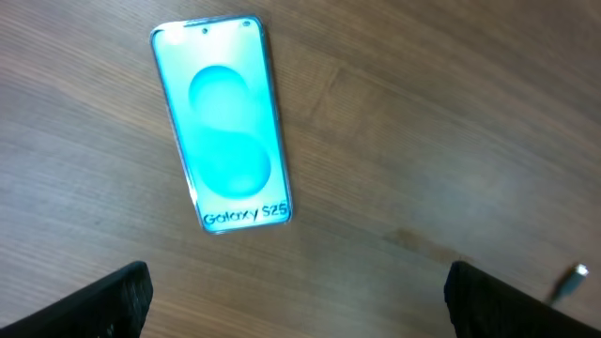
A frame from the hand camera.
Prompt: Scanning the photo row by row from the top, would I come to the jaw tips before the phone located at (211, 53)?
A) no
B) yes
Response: A

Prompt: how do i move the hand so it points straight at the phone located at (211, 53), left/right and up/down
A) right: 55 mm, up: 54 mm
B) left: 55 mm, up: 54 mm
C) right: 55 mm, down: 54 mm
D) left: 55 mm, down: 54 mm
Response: B

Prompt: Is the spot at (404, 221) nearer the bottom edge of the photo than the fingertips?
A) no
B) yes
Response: A

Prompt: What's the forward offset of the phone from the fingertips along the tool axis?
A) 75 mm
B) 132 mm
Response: B

